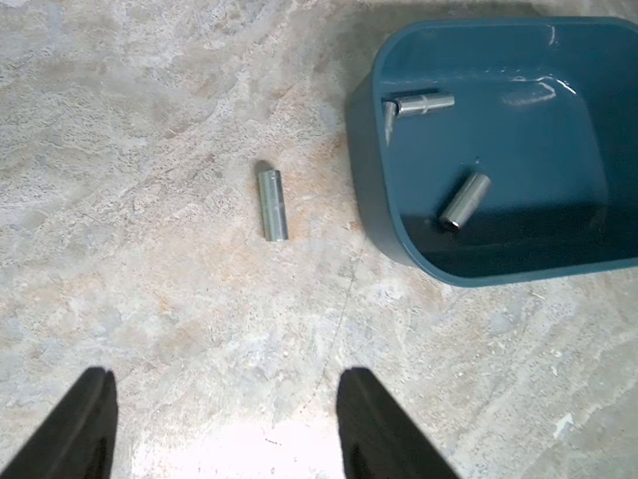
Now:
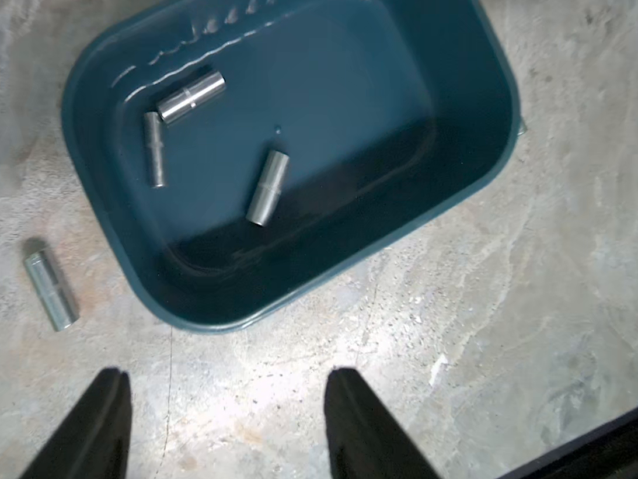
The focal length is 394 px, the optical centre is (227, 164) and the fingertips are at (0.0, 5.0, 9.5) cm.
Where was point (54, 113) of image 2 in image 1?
[310, 74]
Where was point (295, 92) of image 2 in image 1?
[498, 137]
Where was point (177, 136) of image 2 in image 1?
[400, 130]
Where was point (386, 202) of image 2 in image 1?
[547, 254]
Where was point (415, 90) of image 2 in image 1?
[594, 178]
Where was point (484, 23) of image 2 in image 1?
out of view
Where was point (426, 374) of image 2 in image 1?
[552, 425]
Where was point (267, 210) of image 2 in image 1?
[463, 216]
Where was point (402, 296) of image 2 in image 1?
[545, 345]
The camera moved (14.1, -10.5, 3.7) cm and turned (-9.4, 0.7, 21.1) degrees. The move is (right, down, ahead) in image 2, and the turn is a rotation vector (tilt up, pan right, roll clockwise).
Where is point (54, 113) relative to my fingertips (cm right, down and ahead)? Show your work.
Same point in image 1: (310, 74)
Lens distortion: small
Without the rotation = (310, 74) rotated by (9.4, -0.7, -21.1) degrees = (258, -21)
Parallax in x = 258 - 54 = 204 px
Pixels from centre = 258 - 227 = 31 px
Depth = (focal length * move right - pixels from centre * move ahead) / parallax = (394 * 14.1 - 31 * 3.7) / 204 = (5555.4 - 114.7) / 204 = 5440.7 / 204 = 26.7 cm
Right of the camera ≈ -11.7 cm
Down from the camera ≈ -3.2 cm
Offset = (right, down, depth) - fingertips = (-11.7, -3.2, 26.7) - (0.0, 5.0, 9.5) = (-11.7, -8.2, 17.2) cm
Between the fingers? no
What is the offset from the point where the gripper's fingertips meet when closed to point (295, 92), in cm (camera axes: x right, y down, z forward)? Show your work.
Same point in image 1: (498, 137)
Lens distortion: small
Without the rotation = (498, 137) rotated by (9.4, -0.7, -21.1) degrees = (462, -27)
Parallax in x = 462 - 295 = 167 px
Pixels from centre = 462 - 227 = 235 px
Depth = (focal length * move right - pixels from centre * move ahead) / parallax = (394 * 14.1 - 235 * 3.7) / 167 = (5555.4 - 869.5) / 167 = 4685.9 / 167 = 28.1 cm
Right of the camera ≈ 4.9 cm
Down from the camera ≈ -4.9 cm
Offset = (right, down, depth) - fingertips = (4.9, -4.9, 28.1) - (0.0, 5.0, 9.5) = (4.9, -9.9, 18.6) cm
Between the fingers? no
